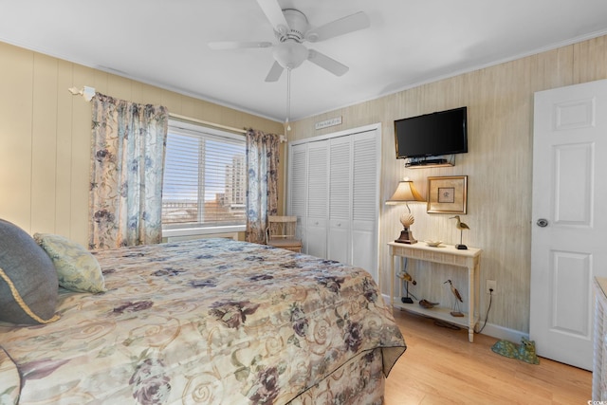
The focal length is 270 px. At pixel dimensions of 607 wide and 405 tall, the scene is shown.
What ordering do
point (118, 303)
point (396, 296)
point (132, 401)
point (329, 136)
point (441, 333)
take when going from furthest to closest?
point (329, 136) > point (396, 296) > point (441, 333) > point (118, 303) > point (132, 401)

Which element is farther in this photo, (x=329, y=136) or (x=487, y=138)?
(x=329, y=136)

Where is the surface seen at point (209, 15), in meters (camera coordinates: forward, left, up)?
(2.08, 0.72, 1.43)

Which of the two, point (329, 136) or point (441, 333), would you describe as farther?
point (329, 136)

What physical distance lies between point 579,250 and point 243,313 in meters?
2.63

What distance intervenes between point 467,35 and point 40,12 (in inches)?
132

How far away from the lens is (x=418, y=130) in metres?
3.03

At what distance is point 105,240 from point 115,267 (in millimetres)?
1533

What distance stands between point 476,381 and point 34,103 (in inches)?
173

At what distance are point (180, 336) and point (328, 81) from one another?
300 centimetres

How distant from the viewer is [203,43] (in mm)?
2455

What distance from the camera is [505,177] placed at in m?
2.57

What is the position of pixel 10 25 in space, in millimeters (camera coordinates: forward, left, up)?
(2215, 2382, 1444)

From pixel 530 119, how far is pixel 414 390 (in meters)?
2.46

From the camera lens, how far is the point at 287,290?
4.34 feet

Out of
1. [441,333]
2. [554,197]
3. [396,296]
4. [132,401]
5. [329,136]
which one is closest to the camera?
[132,401]

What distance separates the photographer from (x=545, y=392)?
1822 mm

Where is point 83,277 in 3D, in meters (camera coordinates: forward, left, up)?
(1.20, 0.97, -0.33)

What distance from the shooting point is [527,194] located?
96.4 inches

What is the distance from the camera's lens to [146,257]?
78.9 inches

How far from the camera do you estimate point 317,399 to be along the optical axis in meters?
1.29

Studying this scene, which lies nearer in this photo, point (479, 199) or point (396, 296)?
point (479, 199)

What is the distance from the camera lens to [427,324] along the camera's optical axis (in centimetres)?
286
